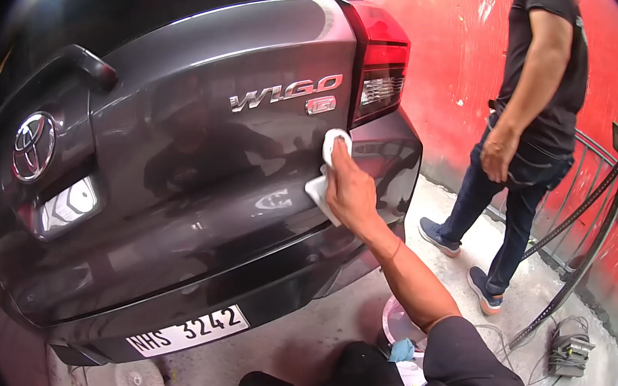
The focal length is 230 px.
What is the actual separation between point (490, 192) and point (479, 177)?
0.090 meters

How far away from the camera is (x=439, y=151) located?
1.898m

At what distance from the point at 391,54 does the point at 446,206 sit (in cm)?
141.1

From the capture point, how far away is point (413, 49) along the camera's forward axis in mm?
1716

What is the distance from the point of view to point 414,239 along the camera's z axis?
1254 millimetres

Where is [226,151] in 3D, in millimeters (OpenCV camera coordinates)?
(-232, -117, 626)

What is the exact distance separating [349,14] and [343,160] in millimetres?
271

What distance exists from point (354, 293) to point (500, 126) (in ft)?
2.871

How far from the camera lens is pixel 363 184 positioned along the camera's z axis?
35.9 centimetres

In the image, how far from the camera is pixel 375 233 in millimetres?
350

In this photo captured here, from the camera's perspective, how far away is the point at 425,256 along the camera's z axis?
1.107m

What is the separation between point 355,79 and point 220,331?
69.6 cm

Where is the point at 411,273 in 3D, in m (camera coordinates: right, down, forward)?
(0.160, 0.126, 0.328)

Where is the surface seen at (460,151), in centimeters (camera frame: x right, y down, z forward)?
(131.1, -38.0, 171.6)

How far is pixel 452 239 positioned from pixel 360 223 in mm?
966

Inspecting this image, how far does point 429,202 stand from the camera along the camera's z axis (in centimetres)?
144.5

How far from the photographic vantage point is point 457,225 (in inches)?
37.32

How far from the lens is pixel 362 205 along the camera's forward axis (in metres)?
0.356
